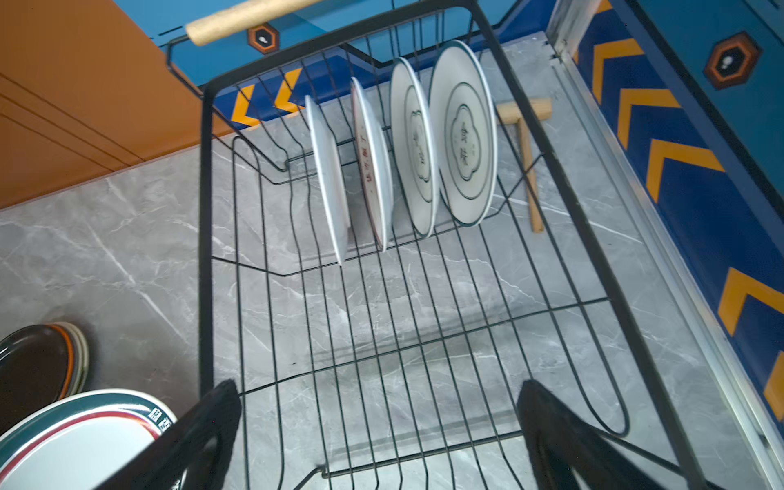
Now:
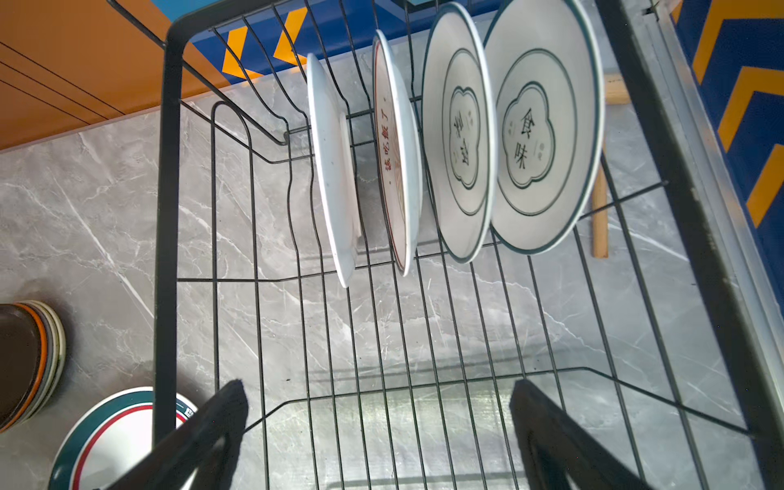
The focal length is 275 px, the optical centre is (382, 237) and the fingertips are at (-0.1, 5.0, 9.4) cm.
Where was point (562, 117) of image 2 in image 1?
[480, 123]
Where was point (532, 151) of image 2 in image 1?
[469, 151]
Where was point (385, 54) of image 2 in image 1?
[359, 91]
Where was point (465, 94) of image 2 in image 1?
[416, 115]
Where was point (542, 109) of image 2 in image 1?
[469, 121]
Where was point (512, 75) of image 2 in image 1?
[451, 102]
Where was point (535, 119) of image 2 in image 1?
[467, 128]
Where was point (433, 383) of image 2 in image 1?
[417, 348]
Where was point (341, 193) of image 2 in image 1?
[335, 196]
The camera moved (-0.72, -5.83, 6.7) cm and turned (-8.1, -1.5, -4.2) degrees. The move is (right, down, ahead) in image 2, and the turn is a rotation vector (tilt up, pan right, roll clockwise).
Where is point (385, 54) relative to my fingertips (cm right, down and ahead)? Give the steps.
Same point in image 1: (359, 91)
Lens distortion: small, but non-square pixels can throw off triangulation
Estimated depth: about 17.2 cm
Right of the camera: about 0.2 cm
Down from the camera: about -10.7 cm
Offset = (right, down, depth) - fingertips = (0.2, -10.7, 17.2) - (-0.1, 5.0, 9.4) = (0.3, -15.7, 7.8) cm
Between the fingers? no
